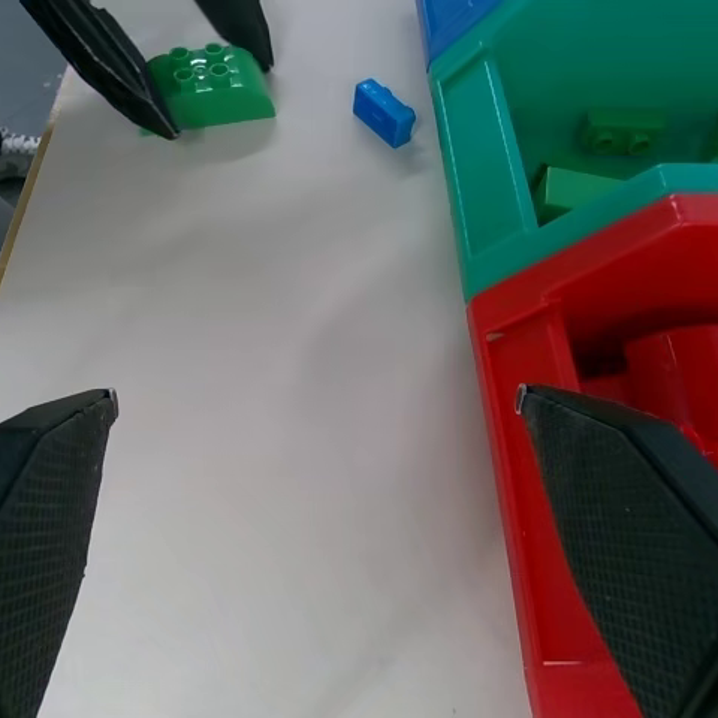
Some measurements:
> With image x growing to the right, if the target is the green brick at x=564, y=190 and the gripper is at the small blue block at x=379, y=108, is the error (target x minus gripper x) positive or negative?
positive
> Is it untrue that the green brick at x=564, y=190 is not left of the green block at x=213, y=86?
no
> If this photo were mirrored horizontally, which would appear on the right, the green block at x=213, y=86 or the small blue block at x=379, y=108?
the green block
